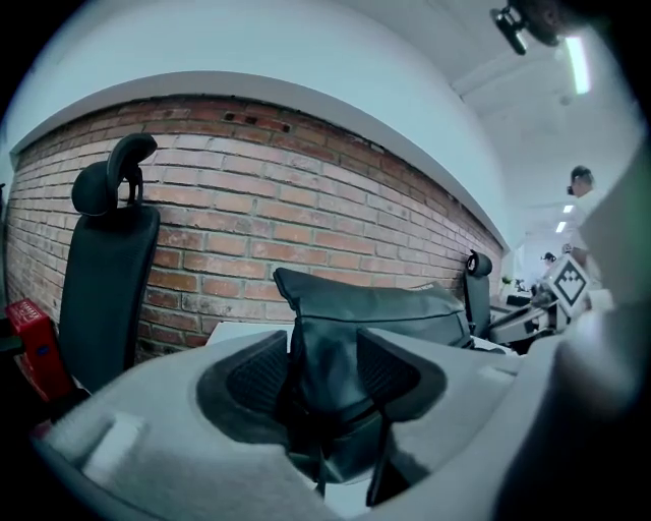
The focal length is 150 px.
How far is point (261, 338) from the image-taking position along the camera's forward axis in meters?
0.073

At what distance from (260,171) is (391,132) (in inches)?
19.47

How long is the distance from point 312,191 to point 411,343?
46.9cm

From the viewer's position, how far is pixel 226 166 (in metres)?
0.348

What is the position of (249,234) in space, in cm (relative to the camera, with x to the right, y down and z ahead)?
(-21.0, -6.5, 39.2)

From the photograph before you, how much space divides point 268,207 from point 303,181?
0.136m

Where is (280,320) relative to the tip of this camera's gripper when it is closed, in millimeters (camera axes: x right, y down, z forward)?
(-149, 135, 330)

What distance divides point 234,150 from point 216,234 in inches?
9.92

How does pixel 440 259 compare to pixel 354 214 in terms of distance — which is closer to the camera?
pixel 354 214

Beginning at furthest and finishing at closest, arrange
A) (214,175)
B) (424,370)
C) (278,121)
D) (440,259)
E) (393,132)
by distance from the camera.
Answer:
1. (440,259)
2. (393,132)
3. (278,121)
4. (214,175)
5. (424,370)

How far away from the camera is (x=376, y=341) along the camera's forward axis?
0.235 feet

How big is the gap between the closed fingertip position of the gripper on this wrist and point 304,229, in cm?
37.6

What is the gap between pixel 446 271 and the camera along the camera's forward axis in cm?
81.7

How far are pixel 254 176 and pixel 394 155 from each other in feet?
1.944

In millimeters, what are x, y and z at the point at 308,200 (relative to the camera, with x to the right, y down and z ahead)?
(-54, -176, 450)

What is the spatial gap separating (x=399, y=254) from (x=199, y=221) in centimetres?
71.4

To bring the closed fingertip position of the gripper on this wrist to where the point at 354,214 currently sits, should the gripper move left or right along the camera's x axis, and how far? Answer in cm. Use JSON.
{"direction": "right", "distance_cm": 8.9}

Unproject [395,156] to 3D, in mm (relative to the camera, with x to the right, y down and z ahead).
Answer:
(311, -463, 585)

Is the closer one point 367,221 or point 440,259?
point 367,221

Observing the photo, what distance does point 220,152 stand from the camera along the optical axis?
1.098 ft

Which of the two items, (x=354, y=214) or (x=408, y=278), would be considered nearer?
(x=354, y=214)

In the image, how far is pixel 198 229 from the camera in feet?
1.104

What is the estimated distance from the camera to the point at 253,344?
0.212 ft

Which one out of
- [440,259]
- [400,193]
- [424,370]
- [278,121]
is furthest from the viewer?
[440,259]

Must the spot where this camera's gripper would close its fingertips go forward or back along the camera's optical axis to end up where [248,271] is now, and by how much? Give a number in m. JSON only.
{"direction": "forward", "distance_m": 0.286}

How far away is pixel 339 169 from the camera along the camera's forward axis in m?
0.483

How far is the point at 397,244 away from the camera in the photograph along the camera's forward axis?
0.612 meters
